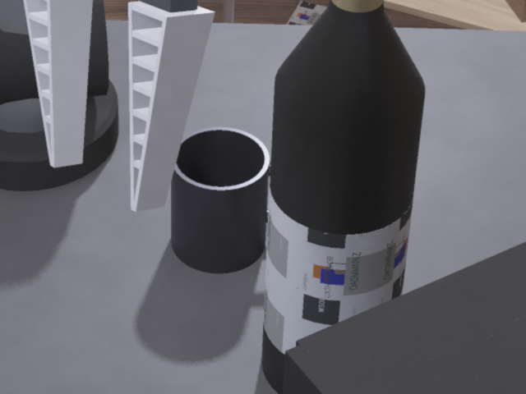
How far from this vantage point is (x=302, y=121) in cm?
103.4

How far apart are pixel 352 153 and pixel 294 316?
0.467 feet

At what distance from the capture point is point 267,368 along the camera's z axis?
1191mm

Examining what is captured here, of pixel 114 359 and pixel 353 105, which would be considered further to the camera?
pixel 114 359

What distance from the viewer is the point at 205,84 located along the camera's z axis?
1437mm

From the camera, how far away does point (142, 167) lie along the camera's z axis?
2.386ft

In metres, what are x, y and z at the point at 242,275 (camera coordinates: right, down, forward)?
(-0.014, 0.055, 1.273)

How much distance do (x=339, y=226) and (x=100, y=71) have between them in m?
0.291

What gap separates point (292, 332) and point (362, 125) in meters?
0.176

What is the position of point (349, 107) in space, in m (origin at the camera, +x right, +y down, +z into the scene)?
(0.049, -0.050, 1.023)

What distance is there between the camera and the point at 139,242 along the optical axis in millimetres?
1295

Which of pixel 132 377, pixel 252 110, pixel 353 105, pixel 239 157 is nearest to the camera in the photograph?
pixel 353 105

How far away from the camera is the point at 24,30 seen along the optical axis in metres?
1.265

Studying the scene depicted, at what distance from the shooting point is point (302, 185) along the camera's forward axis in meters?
1.063

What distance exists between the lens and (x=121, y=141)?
1.380 metres

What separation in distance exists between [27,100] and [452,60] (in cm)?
36.4

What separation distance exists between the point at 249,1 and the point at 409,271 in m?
1.633

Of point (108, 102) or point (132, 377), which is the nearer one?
point (132, 377)

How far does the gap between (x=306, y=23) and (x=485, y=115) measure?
1.087 meters

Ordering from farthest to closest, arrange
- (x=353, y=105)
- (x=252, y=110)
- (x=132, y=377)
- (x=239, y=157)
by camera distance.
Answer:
(x=252, y=110), (x=239, y=157), (x=132, y=377), (x=353, y=105)

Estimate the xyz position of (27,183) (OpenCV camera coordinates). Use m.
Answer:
(-0.171, -0.010, 1.323)

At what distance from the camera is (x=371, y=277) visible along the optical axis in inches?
43.56
